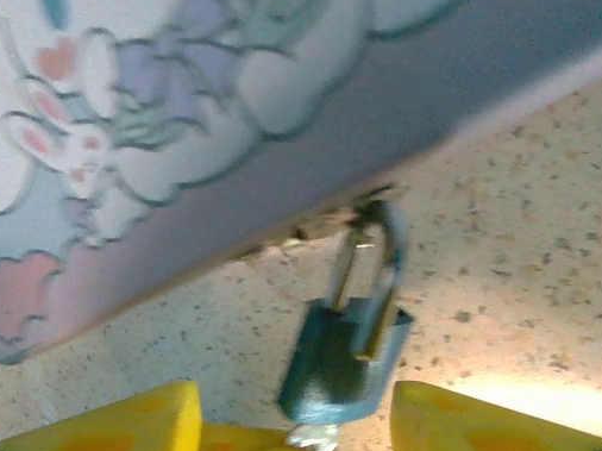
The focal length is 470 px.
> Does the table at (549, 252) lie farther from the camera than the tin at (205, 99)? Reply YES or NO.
YES
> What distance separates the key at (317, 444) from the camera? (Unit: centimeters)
10 centimeters
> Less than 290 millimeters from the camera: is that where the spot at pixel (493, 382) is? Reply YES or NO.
YES
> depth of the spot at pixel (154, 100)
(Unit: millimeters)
61 millimeters
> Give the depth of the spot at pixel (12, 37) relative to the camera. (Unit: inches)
3 inches
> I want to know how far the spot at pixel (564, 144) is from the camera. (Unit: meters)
0.10 meters
